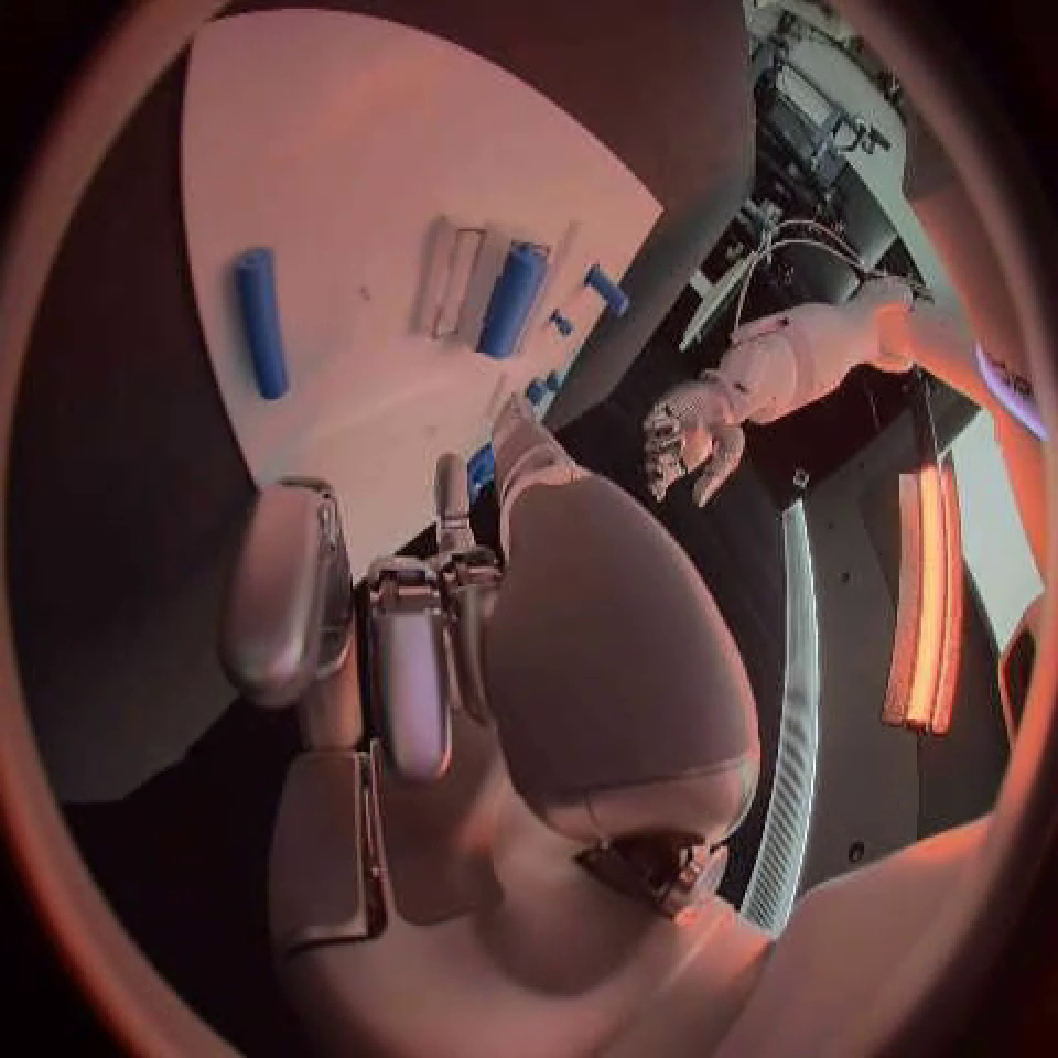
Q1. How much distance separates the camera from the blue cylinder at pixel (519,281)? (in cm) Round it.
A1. That's 15 centimetres.

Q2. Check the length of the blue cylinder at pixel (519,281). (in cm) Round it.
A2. Around 6 centimetres, longest side.

